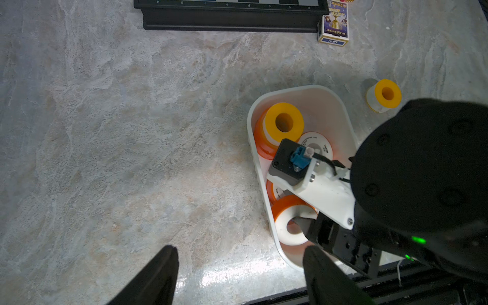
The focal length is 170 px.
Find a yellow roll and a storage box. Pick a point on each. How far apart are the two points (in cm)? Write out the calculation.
Yellow roll: at (283, 119), depth ~ 26.1 cm
Storage box: at (333, 27), depth ~ 35.6 cm
Difference in the image plane ~ 23.6 cm
Depth difference = 35.6 - 26.1 = 9.5 cm
Distance = sqrt(difference in the image plane**2 + depth difference**2) = sqrt(23.6**2 + 9.5**2) = 25.4 cm
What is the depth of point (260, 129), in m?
0.26
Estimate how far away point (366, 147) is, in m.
0.10
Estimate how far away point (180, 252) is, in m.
0.27
